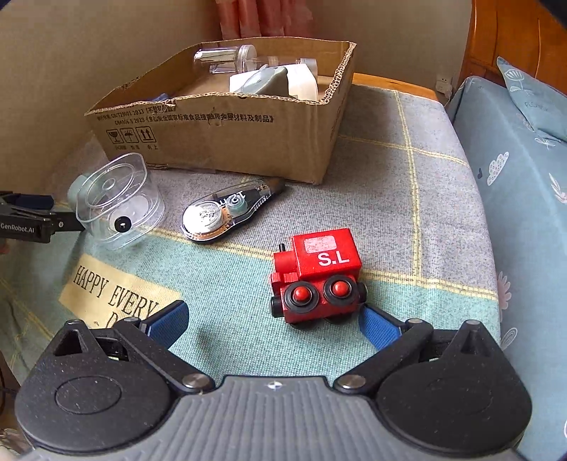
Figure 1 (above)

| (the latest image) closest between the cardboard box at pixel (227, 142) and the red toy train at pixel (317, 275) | the red toy train |
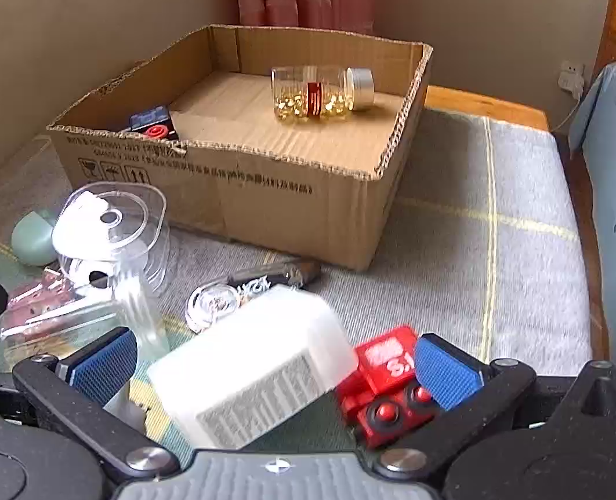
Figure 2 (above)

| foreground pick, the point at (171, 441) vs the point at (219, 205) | the point at (171, 441) |
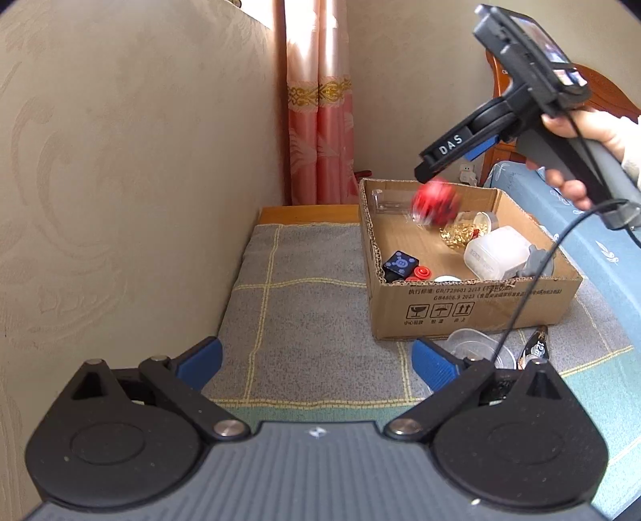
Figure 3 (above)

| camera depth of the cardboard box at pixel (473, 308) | 26.4 centimetres |
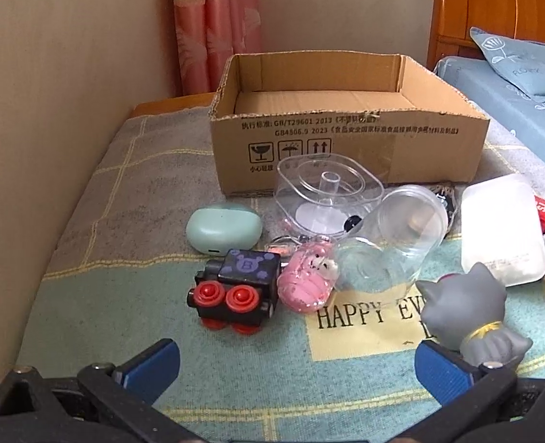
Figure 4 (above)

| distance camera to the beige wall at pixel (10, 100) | 23.4 centimetres |
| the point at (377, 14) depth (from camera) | 130.7 centimetres |
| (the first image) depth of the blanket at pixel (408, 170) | 22.3 centimetres |
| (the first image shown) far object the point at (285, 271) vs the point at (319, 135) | the point at (319, 135) |
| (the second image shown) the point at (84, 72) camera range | 48.6 centimetres |
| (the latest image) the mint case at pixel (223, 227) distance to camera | 27.0 centimetres |
